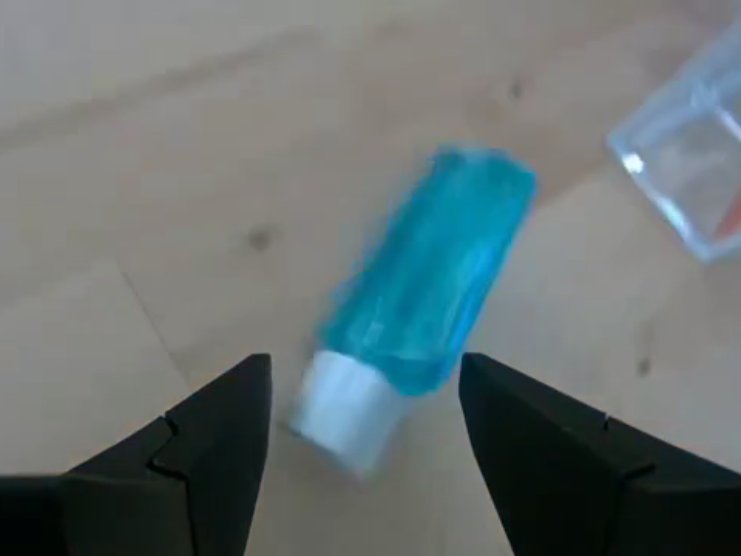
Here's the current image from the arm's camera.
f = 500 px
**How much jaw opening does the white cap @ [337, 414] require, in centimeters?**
2.5

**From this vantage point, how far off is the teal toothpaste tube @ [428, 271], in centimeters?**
12.3

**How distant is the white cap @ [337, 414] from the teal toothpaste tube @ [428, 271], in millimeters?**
41

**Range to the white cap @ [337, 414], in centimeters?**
11.4

